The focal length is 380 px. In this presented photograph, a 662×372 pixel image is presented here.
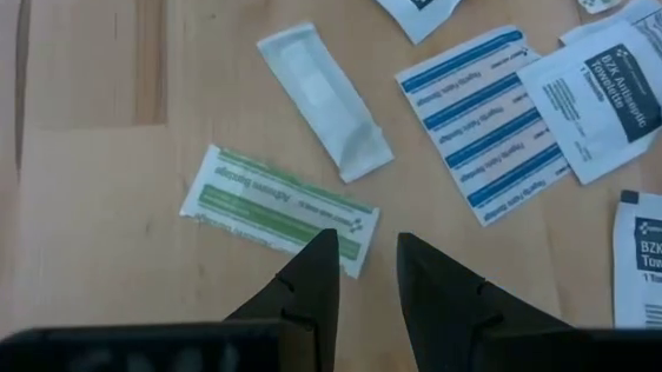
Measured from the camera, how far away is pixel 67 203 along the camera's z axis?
118mm

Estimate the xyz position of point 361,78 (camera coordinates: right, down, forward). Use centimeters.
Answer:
(1.1, -3.9, 13.8)

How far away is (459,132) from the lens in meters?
0.139

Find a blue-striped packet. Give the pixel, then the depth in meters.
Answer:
(488,120), 0.140 meters

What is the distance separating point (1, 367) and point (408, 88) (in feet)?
0.424

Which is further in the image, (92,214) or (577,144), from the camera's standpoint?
(577,144)

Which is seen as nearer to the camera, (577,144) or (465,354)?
(465,354)

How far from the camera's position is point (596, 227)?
13.9 cm

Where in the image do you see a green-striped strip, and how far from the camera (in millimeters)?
(277, 206), 126 millimeters

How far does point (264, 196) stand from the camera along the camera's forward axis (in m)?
0.126

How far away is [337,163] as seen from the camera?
0.131 m

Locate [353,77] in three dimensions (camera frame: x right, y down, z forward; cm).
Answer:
(0.8, -3.9, 13.7)

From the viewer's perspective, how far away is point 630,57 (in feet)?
0.495

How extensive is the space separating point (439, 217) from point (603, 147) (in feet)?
0.239

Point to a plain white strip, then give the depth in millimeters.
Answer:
(324, 101), 134 millimeters

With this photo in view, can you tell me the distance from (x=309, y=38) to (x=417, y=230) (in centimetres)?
7.9

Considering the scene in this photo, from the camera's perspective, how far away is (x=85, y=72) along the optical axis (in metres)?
0.126

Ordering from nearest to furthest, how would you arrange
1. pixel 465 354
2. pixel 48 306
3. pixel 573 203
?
pixel 465 354 < pixel 48 306 < pixel 573 203

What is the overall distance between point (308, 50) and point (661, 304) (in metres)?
0.158

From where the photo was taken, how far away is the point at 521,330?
5.7 centimetres
